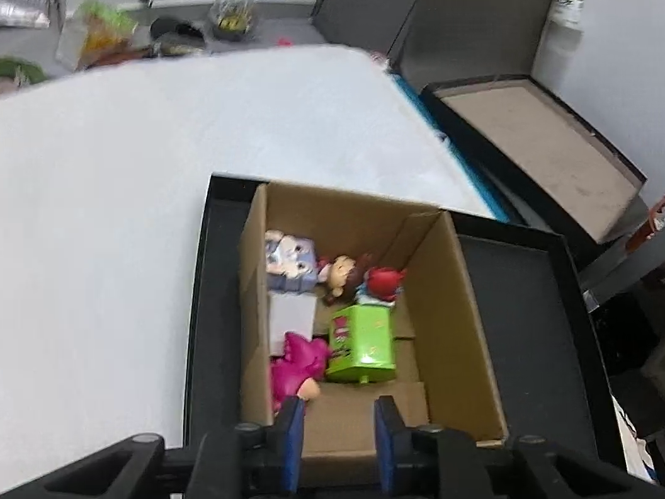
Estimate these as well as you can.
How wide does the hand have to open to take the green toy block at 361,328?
5 centimeters
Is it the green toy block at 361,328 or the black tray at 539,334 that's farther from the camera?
the black tray
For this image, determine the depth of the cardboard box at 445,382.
36 centimeters
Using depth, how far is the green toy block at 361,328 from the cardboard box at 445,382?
8 centimeters
